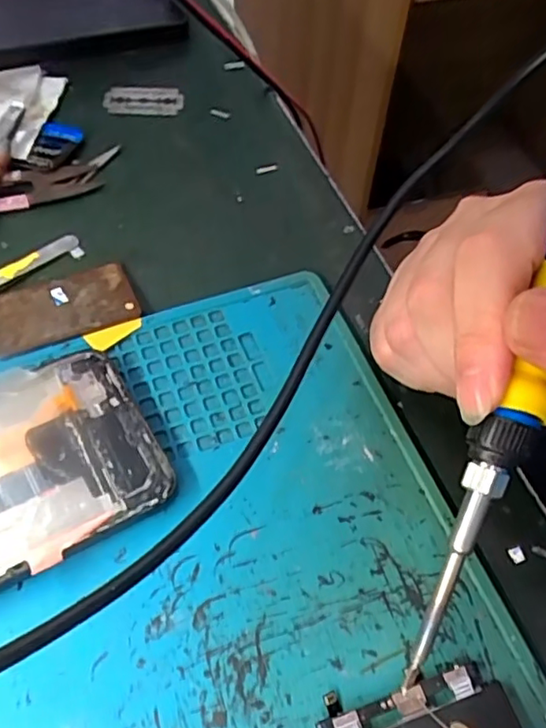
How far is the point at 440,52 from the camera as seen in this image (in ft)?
4.088

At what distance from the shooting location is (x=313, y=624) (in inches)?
7.48

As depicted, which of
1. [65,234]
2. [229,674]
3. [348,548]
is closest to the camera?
[229,674]

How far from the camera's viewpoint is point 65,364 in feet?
0.768

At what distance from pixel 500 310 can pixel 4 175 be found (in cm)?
24.5

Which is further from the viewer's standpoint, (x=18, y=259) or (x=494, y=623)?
(x=18, y=259)

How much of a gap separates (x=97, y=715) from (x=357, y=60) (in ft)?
2.598

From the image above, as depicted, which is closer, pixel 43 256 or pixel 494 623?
pixel 494 623

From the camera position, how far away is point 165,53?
37.5 centimetres

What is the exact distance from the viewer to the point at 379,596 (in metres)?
0.196

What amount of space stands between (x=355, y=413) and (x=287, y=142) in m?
0.165

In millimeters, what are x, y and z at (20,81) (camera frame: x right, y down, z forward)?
(-134, -147, 343)

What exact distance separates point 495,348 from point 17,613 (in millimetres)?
173

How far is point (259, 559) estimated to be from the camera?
0.203 metres

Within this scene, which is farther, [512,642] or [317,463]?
[317,463]

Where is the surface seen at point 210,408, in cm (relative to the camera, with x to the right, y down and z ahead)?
(-2.5, 1.9, 23.8)

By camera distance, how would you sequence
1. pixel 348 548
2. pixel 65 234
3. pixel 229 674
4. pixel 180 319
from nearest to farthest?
pixel 229 674, pixel 348 548, pixel 180 319, pixel 65 234

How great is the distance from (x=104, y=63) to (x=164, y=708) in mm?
333

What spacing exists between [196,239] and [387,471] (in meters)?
0.145

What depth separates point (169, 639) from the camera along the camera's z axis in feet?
0.613

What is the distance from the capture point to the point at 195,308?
264 millimetres

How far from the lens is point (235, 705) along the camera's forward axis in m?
0.175

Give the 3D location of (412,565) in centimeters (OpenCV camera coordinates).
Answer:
(5.0, 7.3, 20.3)
